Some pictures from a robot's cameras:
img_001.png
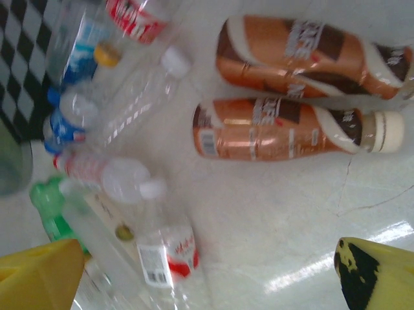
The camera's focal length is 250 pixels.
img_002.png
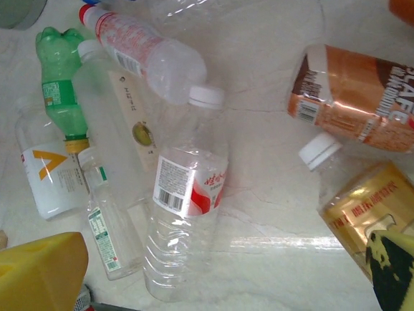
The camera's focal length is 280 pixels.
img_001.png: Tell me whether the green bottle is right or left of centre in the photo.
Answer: left
